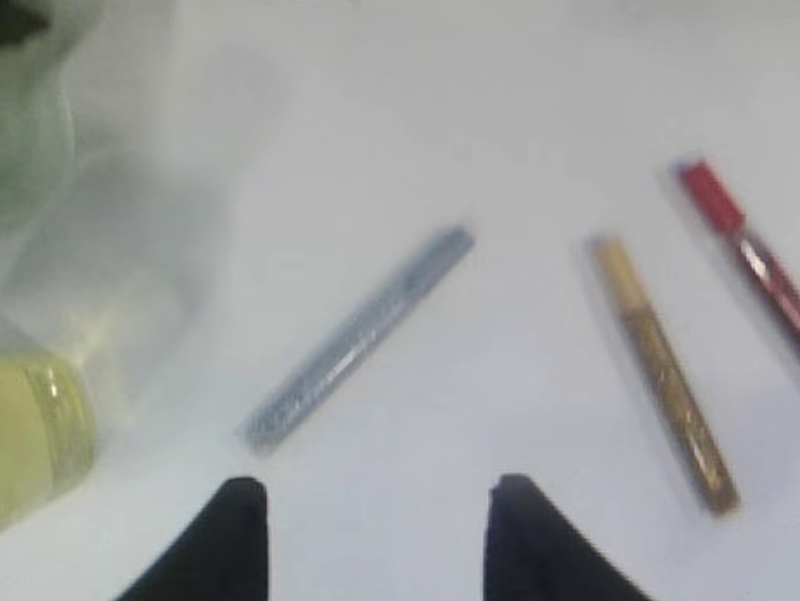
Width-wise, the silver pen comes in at 0.7 in.
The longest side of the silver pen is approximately 5.1 in.
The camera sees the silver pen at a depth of 14.0 in.
